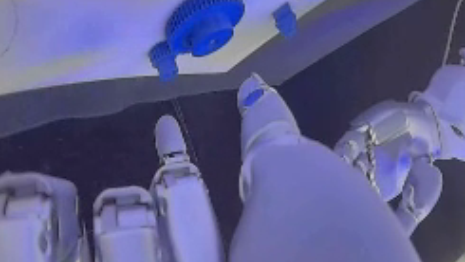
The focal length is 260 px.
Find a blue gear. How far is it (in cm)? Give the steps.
Pixel: (202, 23)
Edges: (167, 41), (242, 4)
Span in the image = sqrt((242 - 167)^2 + (41 - 4)^2) = 84 px
Actual span: about 5.7 cm
Depth = focal length * actual span / span in the image = 260 * 5.7 / 84 = 17.6 cm
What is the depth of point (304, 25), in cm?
33.2
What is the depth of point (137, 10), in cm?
13.5
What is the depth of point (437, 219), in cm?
102.0
